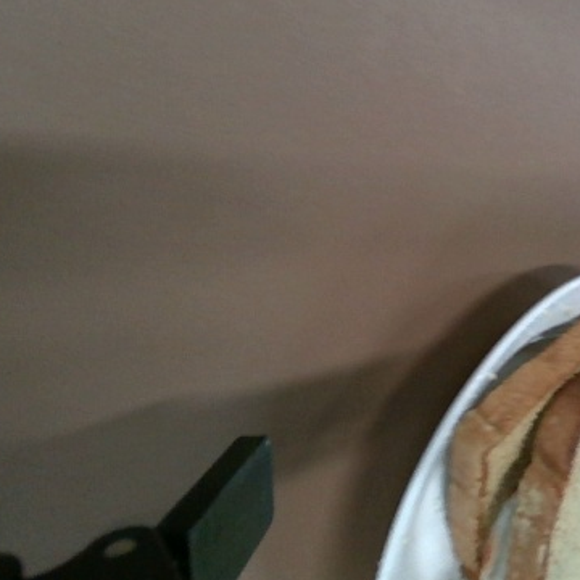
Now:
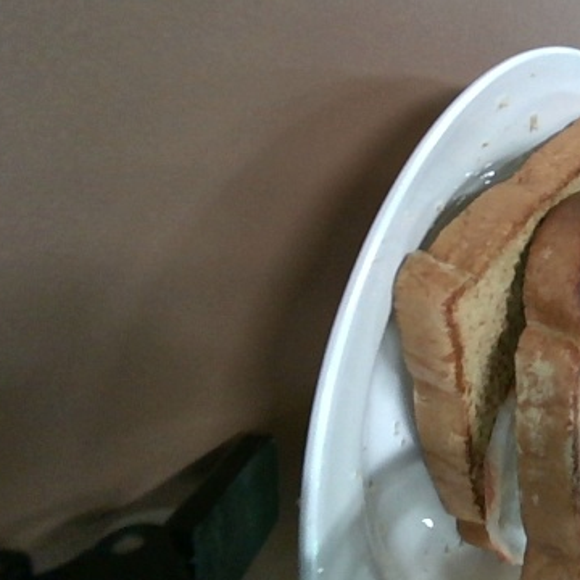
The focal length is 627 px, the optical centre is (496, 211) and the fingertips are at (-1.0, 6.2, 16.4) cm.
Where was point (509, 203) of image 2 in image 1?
[537, 379]
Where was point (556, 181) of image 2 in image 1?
[573, 363]
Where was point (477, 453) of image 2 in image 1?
[484, 530]
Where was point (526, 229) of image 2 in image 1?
[544, 398]
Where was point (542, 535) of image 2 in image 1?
out of view
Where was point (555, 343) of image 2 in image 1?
[547, 481]
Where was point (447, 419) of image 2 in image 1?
[468, 508]
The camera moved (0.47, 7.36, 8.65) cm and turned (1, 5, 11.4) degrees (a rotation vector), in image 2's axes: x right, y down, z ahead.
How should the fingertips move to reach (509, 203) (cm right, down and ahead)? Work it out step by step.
Same point in image 1: (537, 379)
Lens distortion: small
Without the rotation = (537, 379) rotated by (-1, -5, -11.4) degrees = (516, 384)
Parallax in y = 384 - 203 = 181 px
Pixels from centre = 384 - 211 = 173 px
Depth = (focal length · move down - pixels from centre · move ahead) / parallax = (627 · 7.36 - 173 · 8.65) / 181 = (4614.72 - 1496.45) / 181 = 3118.27 / 181 = 17.2 cm
Right of the camera = (x - centre x) · depth / focal length = (509 - 496) · 17.2 / 627 = 0.4 cm
Down from the camera = (y - centre y) · depth / focal length = (203 - 211) · 17.2 / 627 = -0.2 cm
Offset = (right, down, depth) - fingertips = (0.4, -0.2, 17.2) - (-1.0, 6.2, 16.4) = (1.4, -6.4, 0.8) cm
If I closed now, would that point be between the fingertips? no
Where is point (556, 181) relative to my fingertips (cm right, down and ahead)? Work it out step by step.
Same point in image 1: (573, 363)
Lens distortion: small
Without the rotation = (573, 363) rotated by (-1, -5, -11.4) degrees = (548, 360)
Parallax in y = 360 - 181 = 179 px
Pixels from centre = 360 - 211 = 149 px
Depth = (focal length · move down - pixels from centre · move ahead) / parallax = (627 · 7.36 - 149 · 8.65) / 179 = (4614.72 - 1288.85) / 179 = 3325.87 / 179 = 18.6 cm
Right of the camera = (x - centre x) · depth / focal length = (556 - 496) · 18.6 / 627 = 1.8 cm
Down from the camera = (y - centre y) · depth / focal length = (181 - 211) · 18.6 / 627 = -0.9 cm
Offset = (right, down, depth) - fingertips = (1.8, -0.9, 18.6) - (-1.0, 6.2, 16.4) = (2.8, -7.1, 2.2) cm
If I closed now, would that point be between the fingertips? no
